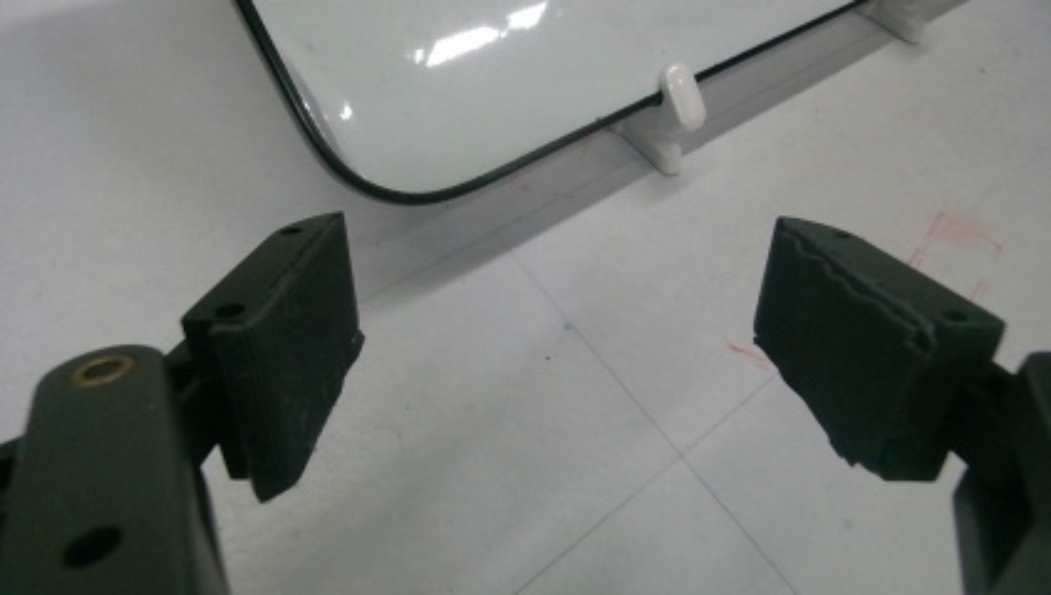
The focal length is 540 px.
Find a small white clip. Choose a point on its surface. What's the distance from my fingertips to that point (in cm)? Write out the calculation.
Where the fingertips would meet: at (549, 274), depth ≈ 10.8 cm
Small white clip: at (650, 130), depth ≈ 19.6 cm
Forward = object depth − fingertip depth = 19.6 − 10.8 = 8.8 cm
Right of the fingertips ≈ 4.1 cm
Down from the fingertips ≈ -5.7 cm
Straight-line distance = √(forward² + right² + down²) = √(8.8² + 4.1² + (-5.7)²) = 11.3 cm
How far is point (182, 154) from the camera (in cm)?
18.8
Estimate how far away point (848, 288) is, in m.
0.080
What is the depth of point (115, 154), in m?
0.186
